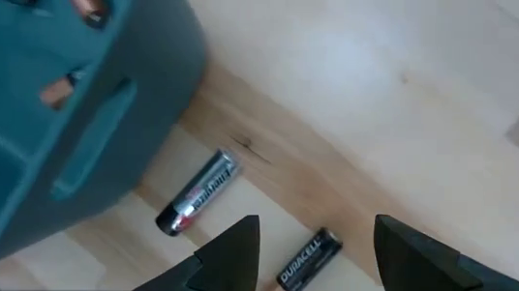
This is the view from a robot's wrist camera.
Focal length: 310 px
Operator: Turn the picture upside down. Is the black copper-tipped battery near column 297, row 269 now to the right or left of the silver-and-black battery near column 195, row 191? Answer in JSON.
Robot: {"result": "left"}
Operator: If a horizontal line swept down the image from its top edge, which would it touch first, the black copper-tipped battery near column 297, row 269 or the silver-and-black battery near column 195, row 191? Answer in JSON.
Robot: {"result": "the silver-and-black battery"}
